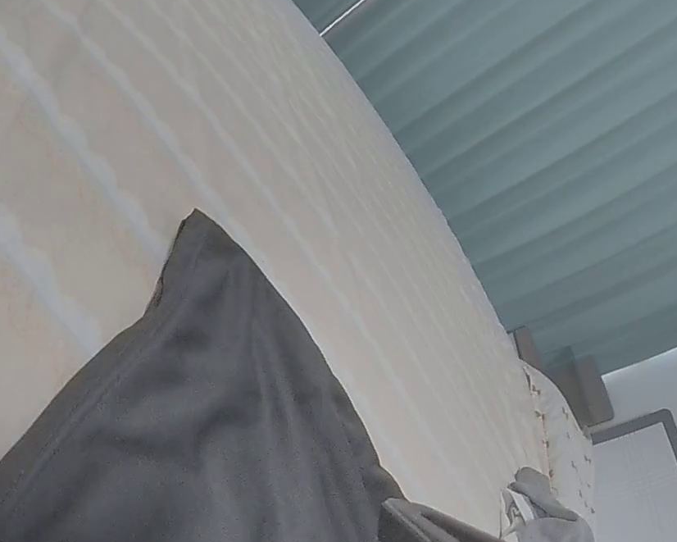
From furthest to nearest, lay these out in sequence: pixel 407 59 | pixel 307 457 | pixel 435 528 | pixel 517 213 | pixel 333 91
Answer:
pixel 517 213 → pixel 407 59 → pixel 333 91 → pixel 307 457 → pixel 435 528

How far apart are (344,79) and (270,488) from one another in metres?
0.974

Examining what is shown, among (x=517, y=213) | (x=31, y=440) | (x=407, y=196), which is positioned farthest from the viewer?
(x=517, y=213)

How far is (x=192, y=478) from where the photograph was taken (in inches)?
6.68

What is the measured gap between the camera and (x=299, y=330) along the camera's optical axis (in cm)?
28.2

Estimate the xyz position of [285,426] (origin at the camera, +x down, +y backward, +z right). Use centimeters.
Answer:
(9.0, -23.8, -2.7)

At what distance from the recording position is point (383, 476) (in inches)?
11.94

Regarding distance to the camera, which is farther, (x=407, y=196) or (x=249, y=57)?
(x=407, y=196)

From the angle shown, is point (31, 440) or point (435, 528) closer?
point (435, 528)

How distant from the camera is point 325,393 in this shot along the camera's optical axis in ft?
0.902

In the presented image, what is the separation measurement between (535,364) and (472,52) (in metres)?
1.124

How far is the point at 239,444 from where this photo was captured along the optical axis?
0.203 m

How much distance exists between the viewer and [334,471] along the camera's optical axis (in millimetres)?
262

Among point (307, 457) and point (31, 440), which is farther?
point (307, 457)

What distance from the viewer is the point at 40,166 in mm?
168

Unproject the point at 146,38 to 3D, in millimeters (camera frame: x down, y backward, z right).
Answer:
(-203, -314, -149)

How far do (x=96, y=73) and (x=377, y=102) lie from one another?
1339mm

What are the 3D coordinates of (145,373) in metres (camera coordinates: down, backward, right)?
(0.046, -0.171, -0.083)

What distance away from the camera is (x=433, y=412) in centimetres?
49.3

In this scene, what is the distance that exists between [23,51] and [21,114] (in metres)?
0.056

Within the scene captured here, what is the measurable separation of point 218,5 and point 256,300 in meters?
0.475

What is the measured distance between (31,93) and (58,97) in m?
0.018

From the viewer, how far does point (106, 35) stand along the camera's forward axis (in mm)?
266
